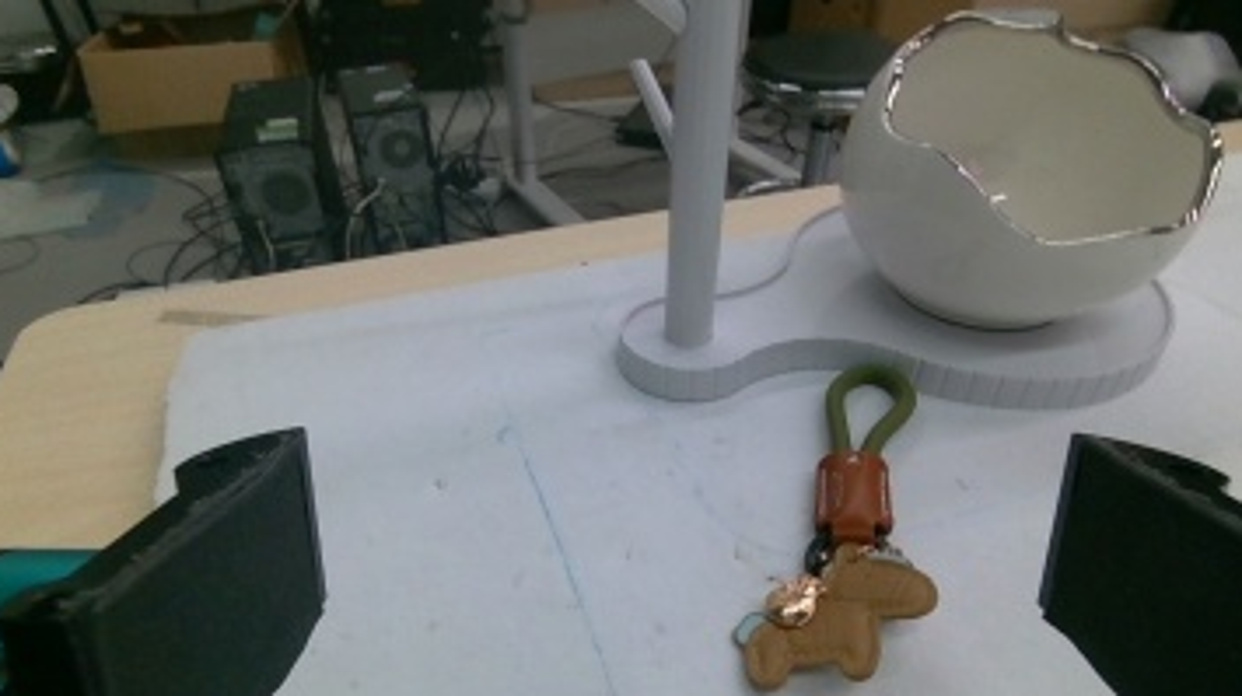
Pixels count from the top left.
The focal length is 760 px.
Query: The white bowl at pixel 1030,162 less wide than 210 mm?
Options: Yes | No
Result: Yes
Query: What is the distance between the white bowl at pixel 1030,162 and the horse keychain at pixel 858,585, measured point to point?
Options: 118 mm | 234 mm
Result: 234 mm
Query: Which is nearest the camera out of the white bowl at pixel 1030,162 and the horse keychain at pixel 858,585?
Options: the white bowl | the horse keychain
Result: the horse keychain
